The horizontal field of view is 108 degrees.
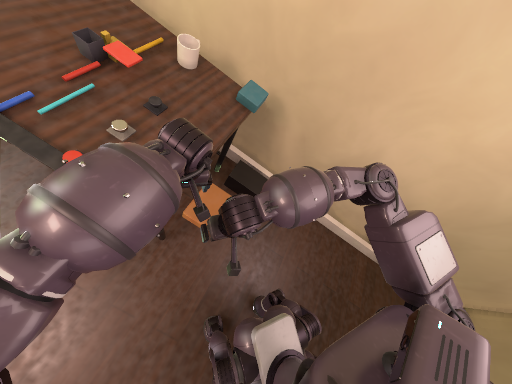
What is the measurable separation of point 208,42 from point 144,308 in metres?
1.578

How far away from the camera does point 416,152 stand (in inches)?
39.93

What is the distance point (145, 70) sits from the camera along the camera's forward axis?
74.9cm

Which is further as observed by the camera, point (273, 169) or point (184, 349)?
point (273, 169)

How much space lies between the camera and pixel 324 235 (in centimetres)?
175.8

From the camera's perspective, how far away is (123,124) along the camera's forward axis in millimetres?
601

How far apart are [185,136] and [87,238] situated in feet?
0.564

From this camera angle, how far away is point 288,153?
1.438 metres

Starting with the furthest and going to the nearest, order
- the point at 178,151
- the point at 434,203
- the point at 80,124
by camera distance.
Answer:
the point at 434,203, the point at 80,124, the point at 178,151

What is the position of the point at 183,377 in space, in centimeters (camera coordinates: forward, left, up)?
(103.4, 40.3, -103.0)

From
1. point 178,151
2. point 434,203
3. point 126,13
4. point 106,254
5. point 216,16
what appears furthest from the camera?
point 434,203

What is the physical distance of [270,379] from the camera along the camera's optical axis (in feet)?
2.205

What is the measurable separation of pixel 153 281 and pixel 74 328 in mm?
381

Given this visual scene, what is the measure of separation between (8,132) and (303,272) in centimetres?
169.7

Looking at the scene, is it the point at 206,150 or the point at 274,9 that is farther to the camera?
the point at 274,9

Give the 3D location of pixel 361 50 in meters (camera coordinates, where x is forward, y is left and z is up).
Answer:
(0.802, -0.455, 0.610)

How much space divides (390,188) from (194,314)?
126.3 centimetres

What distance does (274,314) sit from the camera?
83.5 cm

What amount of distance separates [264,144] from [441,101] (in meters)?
0.998

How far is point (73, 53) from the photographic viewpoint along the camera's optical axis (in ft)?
2.164

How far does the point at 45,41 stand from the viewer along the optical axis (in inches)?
25.08

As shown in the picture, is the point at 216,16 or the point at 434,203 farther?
the point at 434,203

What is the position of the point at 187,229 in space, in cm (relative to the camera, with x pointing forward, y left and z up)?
(131.7, 48.5, -26.5)
